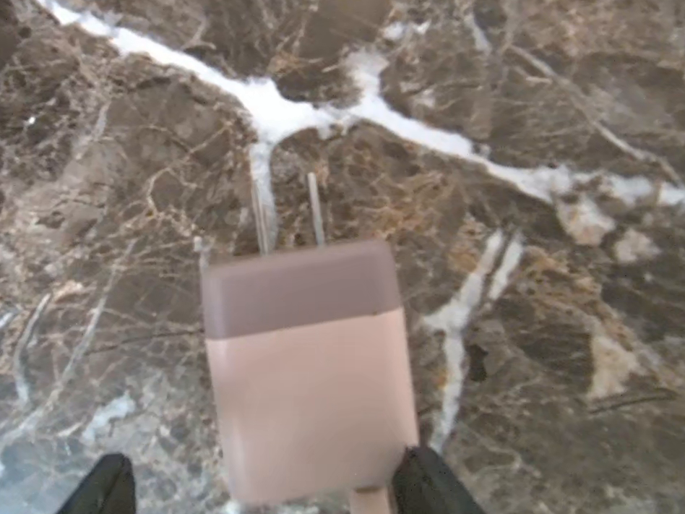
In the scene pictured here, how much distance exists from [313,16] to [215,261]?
6.6cm

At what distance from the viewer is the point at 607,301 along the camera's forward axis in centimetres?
13.6

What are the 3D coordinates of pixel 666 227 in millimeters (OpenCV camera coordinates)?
(81, -8, 138)

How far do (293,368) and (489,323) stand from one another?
0.057 m

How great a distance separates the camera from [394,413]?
10.4cm

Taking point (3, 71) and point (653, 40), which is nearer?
point (3, 71)

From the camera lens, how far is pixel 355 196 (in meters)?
0.127

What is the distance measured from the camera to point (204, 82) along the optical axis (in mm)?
120

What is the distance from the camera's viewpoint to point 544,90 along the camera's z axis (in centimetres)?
13.3

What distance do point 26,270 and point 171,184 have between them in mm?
43

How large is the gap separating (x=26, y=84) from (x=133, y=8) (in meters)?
0.034

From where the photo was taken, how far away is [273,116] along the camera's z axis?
0.404 feet

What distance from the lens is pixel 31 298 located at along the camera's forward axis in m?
0.116

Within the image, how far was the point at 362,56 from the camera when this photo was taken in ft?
0.413

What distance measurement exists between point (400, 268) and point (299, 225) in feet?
0.091

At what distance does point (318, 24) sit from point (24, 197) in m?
0.089

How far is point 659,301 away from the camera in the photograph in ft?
0.453

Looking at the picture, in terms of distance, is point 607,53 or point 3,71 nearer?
point 3,71

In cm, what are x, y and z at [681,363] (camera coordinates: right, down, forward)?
(8.3, 2.3, 13.9)

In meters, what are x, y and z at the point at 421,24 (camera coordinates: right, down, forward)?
(0.020, -0.058, 0.128)

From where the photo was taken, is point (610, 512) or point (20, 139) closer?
point (20, 139)
